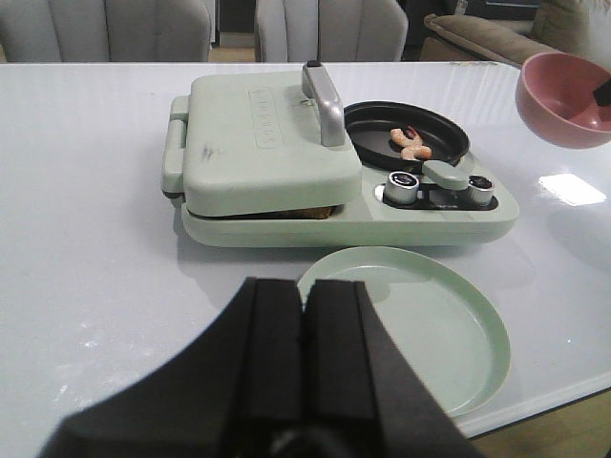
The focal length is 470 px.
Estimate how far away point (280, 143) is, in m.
0.446
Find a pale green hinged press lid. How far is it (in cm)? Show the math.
Pixel: (260, 129)
Opposite edges: (184, 148), (345, 132)
Size in pixels = √((345 - 184)² + (148 - 132)²) = 162 px
True size ≈ 15.4 cm
Depth = focal length · true size / size in pixels = 470 · 15.4 / 162 = 44.7 cm
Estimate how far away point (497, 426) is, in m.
0.348
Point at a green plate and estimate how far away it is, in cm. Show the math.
Pixel: (442, 323)
Opposite edges: (336, 252), (502, 382)
Size in pixels = √((502 - 336)² + (382 - 252)²) = 211 px
True size ≈ 17.5 cm
Depth = focal length · true size / size in pixels = 470 · 17.5 / 211 = 39.0 cm
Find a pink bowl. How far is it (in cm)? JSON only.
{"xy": [560, 80], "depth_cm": 57.7}
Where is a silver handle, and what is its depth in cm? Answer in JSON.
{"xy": [317, 86], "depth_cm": 46.3}
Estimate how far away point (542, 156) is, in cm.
74.2
